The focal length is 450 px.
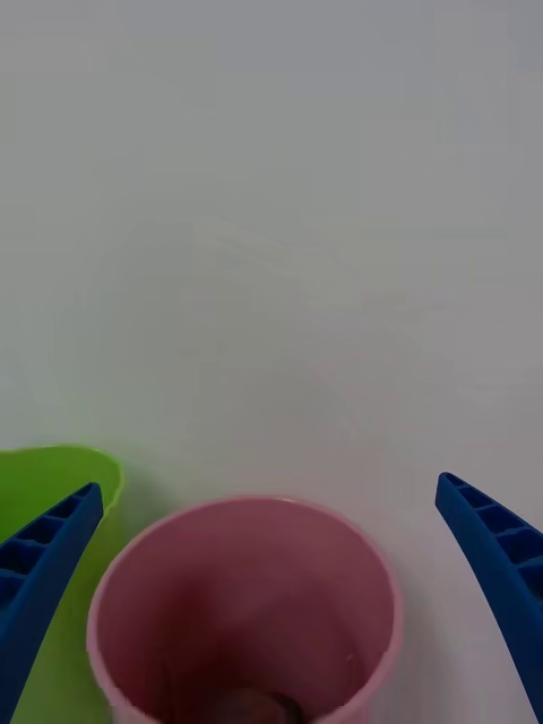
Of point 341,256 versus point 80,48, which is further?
point 80,48

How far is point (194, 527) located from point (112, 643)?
8.7 centimetres

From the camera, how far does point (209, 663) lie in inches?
12.93

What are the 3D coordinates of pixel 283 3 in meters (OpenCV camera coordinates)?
(0.010, -0.213, 0.258)

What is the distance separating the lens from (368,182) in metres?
0.259

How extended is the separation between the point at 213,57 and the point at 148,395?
0.255 m

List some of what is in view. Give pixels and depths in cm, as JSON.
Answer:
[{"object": "pink bin", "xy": [242, 598], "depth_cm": 33.0}]

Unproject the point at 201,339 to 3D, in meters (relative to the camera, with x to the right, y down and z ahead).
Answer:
(-0.050, -0.020, 0.343)

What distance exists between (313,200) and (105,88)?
18.4cm

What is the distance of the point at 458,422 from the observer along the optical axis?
0.897 feet

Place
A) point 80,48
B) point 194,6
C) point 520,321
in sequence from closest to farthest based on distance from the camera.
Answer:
point 520,321
point 194,6
point 80,48

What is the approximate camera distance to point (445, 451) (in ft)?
0.928

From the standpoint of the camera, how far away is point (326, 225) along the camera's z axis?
27.6 centimetres

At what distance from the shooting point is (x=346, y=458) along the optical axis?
0.318 m

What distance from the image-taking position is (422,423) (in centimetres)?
28.5

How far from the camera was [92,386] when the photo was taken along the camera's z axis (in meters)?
0.414

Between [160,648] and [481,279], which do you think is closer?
[481,279]

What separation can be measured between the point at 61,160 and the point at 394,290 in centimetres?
28.2
